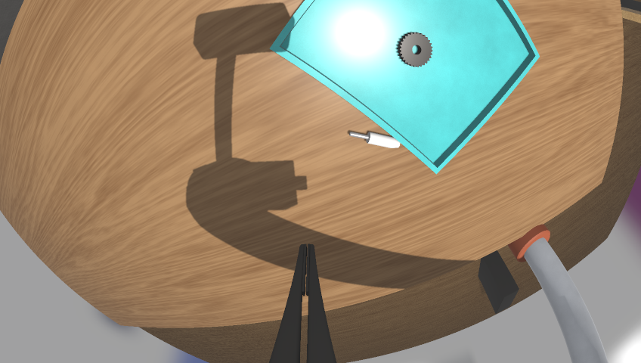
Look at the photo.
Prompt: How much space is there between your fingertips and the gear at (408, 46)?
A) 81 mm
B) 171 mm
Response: B) 171 mm

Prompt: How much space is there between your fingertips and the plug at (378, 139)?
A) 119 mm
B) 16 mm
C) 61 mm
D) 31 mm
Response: A) 119 mm

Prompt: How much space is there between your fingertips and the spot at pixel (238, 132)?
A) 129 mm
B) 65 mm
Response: A) 129 mm

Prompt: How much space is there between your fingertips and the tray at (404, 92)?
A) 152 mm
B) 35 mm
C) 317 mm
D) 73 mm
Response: A) 152 mm

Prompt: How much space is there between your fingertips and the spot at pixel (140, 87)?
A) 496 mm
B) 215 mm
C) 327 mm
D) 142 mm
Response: B) 215 mm

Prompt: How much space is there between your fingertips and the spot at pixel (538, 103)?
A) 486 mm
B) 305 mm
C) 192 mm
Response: B) 305 mm

